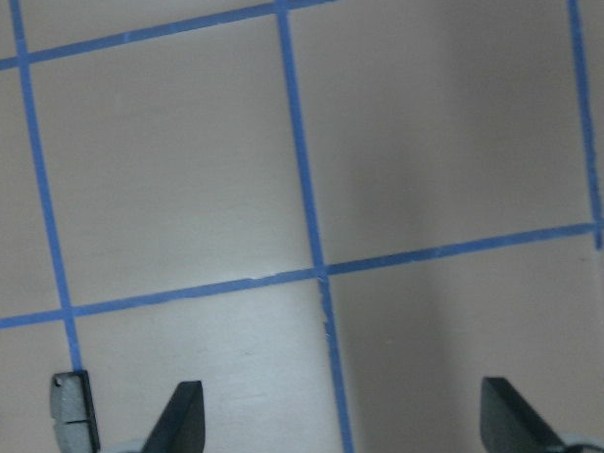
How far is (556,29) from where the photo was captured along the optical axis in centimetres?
38.4

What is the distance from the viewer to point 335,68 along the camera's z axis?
39.9 centimetres

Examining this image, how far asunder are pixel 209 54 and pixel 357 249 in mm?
218

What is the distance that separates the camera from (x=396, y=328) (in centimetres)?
40.7

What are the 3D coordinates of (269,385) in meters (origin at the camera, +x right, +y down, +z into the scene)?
(-0.030, 0.147, 0.417)

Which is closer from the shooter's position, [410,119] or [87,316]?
[410,119]

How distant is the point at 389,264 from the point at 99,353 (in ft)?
0.924

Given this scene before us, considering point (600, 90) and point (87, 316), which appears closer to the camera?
point (600, 90)

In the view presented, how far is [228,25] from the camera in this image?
1.320ft

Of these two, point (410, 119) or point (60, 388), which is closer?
point (410, 119)

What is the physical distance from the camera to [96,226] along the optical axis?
0.420m

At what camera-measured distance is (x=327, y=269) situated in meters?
0.408

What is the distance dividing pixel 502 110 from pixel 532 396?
0.836 feet

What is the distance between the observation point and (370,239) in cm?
40.4

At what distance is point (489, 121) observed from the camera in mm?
392

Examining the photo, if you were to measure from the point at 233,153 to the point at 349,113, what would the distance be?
110 millimetres

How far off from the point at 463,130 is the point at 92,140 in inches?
13.10

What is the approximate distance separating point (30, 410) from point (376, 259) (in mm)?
357

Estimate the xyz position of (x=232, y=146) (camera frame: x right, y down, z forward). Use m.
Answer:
(-0.062, -0.072, 0.408)

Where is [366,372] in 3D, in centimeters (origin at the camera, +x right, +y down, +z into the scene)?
(5.8, 13.2, 41.1)

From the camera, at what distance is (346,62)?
397 mm
